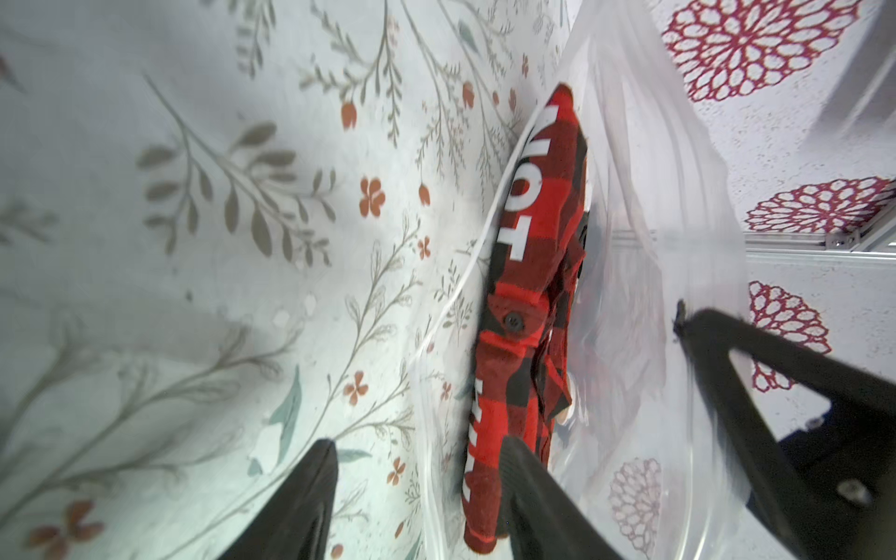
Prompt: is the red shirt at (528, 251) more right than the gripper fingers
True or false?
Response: True.

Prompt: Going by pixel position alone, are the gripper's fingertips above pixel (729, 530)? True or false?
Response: True.

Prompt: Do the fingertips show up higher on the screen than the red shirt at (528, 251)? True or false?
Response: False.

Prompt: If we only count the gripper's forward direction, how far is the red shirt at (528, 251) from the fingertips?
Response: The axial distance from the jaws to the red shirt at (528, 251) is 4.6 in.

